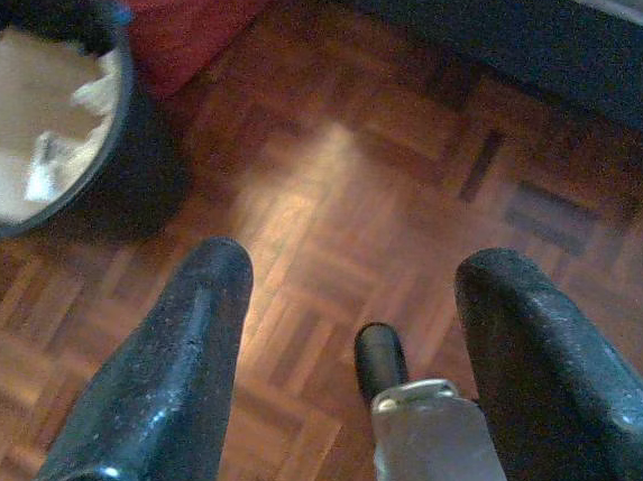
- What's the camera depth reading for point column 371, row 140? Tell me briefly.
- That's 72 cm.
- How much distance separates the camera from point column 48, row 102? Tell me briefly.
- Point column 48, row 102 sits about 55 cm away.
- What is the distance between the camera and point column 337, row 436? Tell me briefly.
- Close to 65 cm.
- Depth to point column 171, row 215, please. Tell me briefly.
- I'd estimate 69 cm.
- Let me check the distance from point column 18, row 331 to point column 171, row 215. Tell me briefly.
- approx 30 cm
